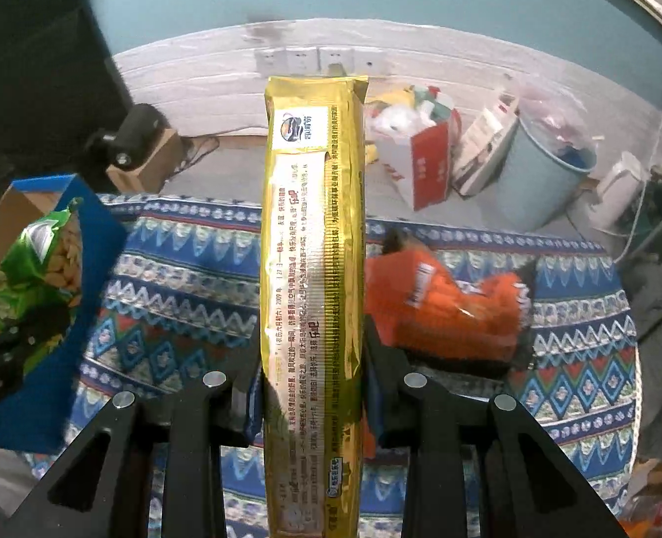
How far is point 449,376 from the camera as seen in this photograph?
8.79 inches

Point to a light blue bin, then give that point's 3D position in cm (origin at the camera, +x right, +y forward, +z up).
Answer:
(541,179), at (49.6, 57.0, 19.6)

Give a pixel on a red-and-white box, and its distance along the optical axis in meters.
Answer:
[422,164], 0.625 meters

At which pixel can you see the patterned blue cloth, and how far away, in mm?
[180, 282], 286 mm

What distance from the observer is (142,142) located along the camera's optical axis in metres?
0.738

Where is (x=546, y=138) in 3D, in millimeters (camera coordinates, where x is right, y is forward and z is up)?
(472, 494, 268)

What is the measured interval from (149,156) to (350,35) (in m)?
0.680

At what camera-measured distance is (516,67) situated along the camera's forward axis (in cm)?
52.4

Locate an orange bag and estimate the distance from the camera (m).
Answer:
(456, 313), 0.203 m

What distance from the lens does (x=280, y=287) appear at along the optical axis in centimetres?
9.0

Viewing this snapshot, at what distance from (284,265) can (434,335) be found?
155mm

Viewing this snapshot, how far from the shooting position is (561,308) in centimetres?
25.8

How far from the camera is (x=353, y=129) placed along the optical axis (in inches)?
3.81

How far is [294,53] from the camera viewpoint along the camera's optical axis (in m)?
0.624

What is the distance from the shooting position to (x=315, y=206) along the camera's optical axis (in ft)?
0.304

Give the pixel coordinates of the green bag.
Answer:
(41, 268)

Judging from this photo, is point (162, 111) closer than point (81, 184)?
No

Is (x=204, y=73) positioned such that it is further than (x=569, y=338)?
Yes

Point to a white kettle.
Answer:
[619,189]

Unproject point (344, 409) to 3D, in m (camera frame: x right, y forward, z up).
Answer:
(0.005, 0.087, -0.043)

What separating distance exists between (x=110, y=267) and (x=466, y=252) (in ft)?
1.297

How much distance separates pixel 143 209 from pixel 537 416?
19.30 inches

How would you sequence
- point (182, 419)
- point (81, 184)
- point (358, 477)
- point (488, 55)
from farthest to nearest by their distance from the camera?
point (488, 55) > point (81, 184) > point (358, 477) > point (182, 419)
